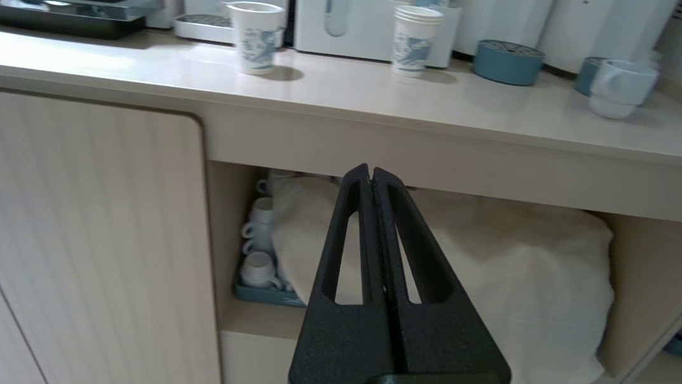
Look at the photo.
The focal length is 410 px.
the depth at point column 645, row 144? No need to be exact. Use a full sentence. Point column 645, row 144 is at a depth of 56cm.
the depth at point column 516, row 73? No need to be exact. Use a full sentence. Point column 516, row 73 is at a depth of 71cm.
the depth at point column 279, row 148? No need to be exact. Use a full sentence. Point column 279, row 148 is at a depth of 57cm.
the depth at point column 49, row 161? No need to be exact. Use a full sentence. Point column 49, row 161 is at a depth of 58cm.
the depth at point column 2, row 350? No need to be exact. Use a full sentence. Point column 2, row 350 is at a depth of 85cm.
